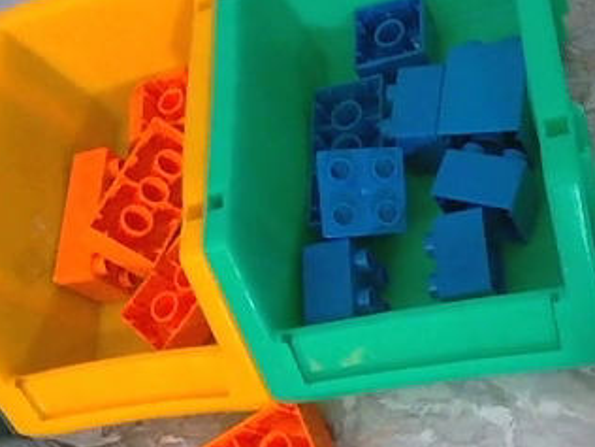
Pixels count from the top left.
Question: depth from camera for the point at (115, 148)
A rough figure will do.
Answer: 16 inches

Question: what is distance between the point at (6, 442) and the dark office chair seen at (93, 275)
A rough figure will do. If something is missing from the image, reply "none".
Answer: none

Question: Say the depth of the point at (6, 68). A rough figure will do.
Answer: 14 inches

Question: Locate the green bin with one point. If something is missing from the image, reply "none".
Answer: (426, 355)

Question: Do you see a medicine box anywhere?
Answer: No

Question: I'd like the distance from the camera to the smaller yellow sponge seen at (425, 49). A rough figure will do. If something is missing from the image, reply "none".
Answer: none

